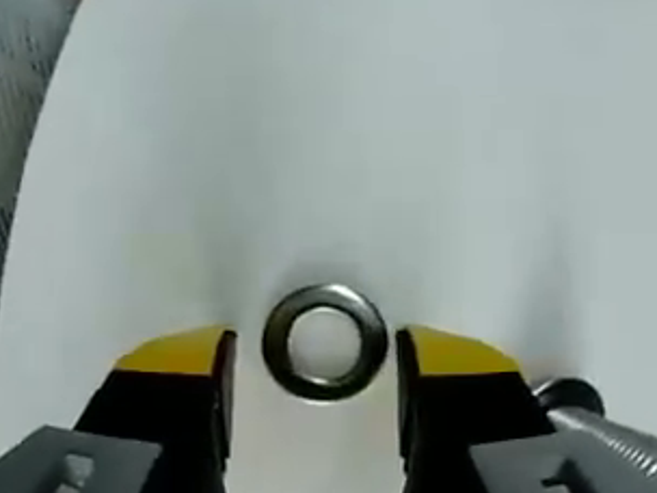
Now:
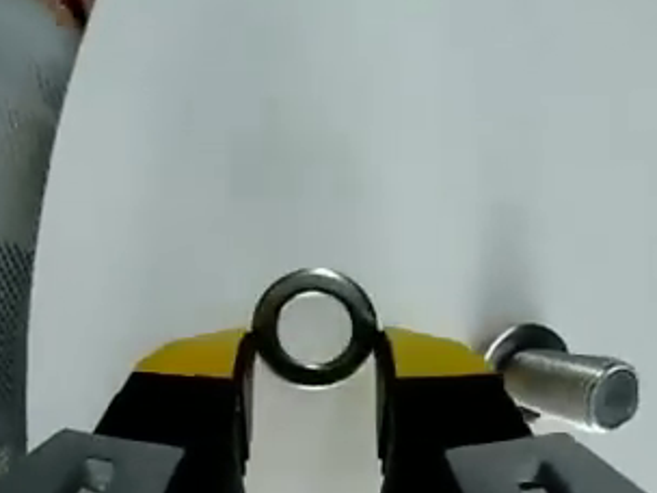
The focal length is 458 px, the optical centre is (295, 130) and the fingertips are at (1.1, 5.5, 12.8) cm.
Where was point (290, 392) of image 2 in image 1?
[295, 405]
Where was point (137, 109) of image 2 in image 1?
[135, 85]
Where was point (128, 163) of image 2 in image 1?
[121, 144]
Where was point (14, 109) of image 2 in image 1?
[1, 71]
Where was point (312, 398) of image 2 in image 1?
[317, 412]
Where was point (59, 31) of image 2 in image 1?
out of view
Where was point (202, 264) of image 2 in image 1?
[196, 265]
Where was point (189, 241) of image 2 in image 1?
[183, 237]
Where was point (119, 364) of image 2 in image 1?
[99, 361]
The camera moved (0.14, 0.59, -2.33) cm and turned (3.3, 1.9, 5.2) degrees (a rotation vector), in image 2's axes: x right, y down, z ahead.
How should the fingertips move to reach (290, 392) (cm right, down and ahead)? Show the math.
In image 1: (295, 405)
Lens distortion: too large to triangulate
Depth by eye ≈ 14.1 cm
Right of the camera ≈ -0.2 cm
Down from the camera ≈ 9.1 cm
From the fingertips = (right, down, depth) - fingertips = (-0.2, 9.1, 14.1) - (1.1, 5.5, 12.8) = (-1.3, 3.6, 1.3) cm
Between the fingers? no
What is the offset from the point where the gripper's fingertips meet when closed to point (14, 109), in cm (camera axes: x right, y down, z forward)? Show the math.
In image 1: (1, 71)
Lens distortion: too large to triangulate
Depth by eye ≈ 17.7 cm
Right of the camera ≈ -12.6 cm
Down from the camera ≈ -1.0 cm
From the fingertips = (right, down, depth) - fingertips = (-12.6, -1.0, 17.7) - (1.1, 5.5, 12.8) = (-13.7, -6.5, 4.9) cm
Between the fingers? no
